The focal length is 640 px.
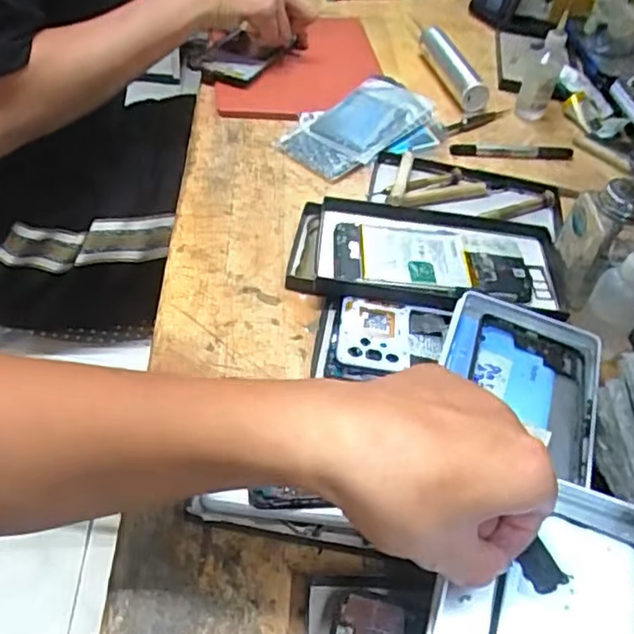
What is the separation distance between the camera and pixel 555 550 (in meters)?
0.323

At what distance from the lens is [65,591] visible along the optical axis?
3.298ft

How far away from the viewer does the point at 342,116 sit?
2.028 ft

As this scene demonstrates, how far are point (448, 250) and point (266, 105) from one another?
0.307 meters

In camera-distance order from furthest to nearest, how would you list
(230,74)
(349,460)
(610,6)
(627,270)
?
1. (610,6)
2. (230,74)
3. (627,270)
4. (349,460)

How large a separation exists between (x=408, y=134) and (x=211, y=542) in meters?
0.428

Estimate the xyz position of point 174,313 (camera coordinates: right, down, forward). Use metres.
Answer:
(-0.104, -0.003, 0.461)

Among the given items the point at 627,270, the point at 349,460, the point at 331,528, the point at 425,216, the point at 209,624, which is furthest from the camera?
the point at 425,216

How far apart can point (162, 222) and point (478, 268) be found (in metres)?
0.354

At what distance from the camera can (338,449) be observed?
238 millimetres

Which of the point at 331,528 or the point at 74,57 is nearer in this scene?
the point at 331,528

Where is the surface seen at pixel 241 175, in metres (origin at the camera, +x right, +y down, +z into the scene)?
(-0.069, -0.130, 0.584)

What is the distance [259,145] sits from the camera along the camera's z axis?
0.614 metres

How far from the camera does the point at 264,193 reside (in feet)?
1.860

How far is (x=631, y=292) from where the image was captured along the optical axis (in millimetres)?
427

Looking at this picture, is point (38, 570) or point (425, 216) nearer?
point (425, 216)

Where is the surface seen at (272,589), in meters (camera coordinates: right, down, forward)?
(-0.024, 0.144, 0.333)

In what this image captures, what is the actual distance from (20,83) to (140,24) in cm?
12.3

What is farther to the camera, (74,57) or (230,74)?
(230,74)

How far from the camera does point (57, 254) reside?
0.668 m

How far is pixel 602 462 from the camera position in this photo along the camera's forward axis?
38.6 cm

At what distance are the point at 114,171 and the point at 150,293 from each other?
14.6 cm

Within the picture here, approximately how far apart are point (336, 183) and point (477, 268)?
0.163 metres
